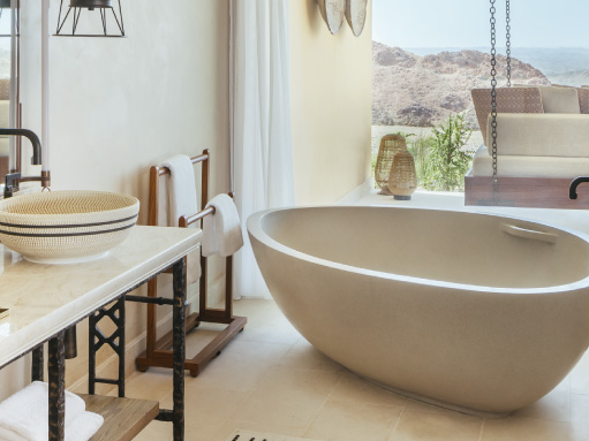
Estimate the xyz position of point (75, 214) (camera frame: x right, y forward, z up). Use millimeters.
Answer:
(-526, 2185, 16)

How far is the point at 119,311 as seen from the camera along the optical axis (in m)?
3.24

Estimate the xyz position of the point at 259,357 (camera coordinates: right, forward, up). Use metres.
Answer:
(-0.15, 3.93, -0.59)

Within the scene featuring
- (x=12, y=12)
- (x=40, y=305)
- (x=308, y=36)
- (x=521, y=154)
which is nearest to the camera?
(x=40, y=305)

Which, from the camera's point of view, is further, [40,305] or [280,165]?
[280,165]

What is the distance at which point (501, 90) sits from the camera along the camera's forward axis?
7.68 m

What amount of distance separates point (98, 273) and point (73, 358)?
1176mm

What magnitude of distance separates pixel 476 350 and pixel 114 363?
145 centimetres

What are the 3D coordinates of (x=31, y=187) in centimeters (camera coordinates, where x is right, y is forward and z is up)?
(-84, 290, 11)

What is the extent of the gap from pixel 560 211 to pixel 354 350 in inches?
129

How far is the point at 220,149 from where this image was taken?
15.3ft

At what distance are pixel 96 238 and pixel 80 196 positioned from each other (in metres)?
0.36

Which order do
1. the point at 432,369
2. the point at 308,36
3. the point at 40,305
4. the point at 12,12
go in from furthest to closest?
the point at 308,36
the point at 432,369
the point at 12,12
the point at 40,305

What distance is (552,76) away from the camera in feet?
37.1

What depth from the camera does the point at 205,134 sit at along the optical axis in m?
4.44

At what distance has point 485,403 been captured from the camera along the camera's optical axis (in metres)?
3.20

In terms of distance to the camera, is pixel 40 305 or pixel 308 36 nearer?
pixel 40 305

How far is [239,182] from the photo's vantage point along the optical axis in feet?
15.3

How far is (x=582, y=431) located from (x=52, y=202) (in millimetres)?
1950

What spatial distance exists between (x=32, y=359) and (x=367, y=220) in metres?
2.07

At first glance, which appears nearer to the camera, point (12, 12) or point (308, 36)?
point (12, 12)

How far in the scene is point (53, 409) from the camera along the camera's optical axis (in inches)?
80.2

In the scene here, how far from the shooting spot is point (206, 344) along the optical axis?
3.99 metres
